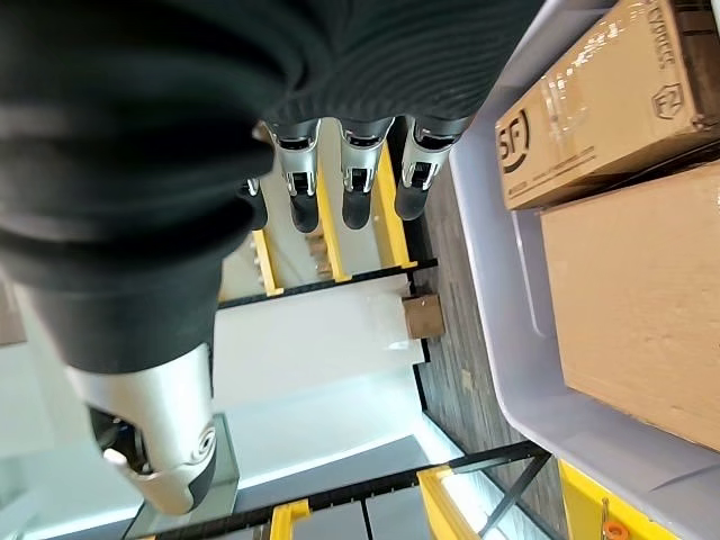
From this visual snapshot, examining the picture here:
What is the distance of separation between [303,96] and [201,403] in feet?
0.227

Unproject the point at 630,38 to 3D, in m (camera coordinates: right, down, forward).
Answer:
(0.217, -0.188, 0.265)

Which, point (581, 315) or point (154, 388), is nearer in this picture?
point (154, 388)

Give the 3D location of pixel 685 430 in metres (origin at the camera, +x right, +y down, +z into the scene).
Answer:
(0.314, 0.131, 0.322)

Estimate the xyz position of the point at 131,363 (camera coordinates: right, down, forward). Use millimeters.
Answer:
(-37, 13, 63)

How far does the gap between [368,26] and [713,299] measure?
37.4 cm

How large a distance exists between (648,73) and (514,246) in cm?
25.7

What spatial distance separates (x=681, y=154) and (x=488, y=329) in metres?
0.284

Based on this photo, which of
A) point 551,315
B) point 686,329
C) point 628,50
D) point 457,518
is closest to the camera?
point 628,50

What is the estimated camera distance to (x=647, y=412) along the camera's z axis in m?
0.358

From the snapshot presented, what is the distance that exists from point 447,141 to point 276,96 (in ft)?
0.269

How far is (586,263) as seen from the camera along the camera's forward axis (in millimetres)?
397

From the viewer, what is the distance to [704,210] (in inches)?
11.14

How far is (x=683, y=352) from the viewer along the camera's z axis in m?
0.314

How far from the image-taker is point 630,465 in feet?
1.135

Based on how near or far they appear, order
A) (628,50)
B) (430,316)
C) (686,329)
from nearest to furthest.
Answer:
(628,50), (686,329), (430,316)

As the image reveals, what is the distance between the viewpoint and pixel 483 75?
0.264 feet

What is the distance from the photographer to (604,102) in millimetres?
298

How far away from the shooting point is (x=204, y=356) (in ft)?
0.242

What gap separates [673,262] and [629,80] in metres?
0.160

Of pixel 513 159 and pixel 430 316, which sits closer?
pixel 513 159

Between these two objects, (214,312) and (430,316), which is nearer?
(214,312)

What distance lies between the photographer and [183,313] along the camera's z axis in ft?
0.207
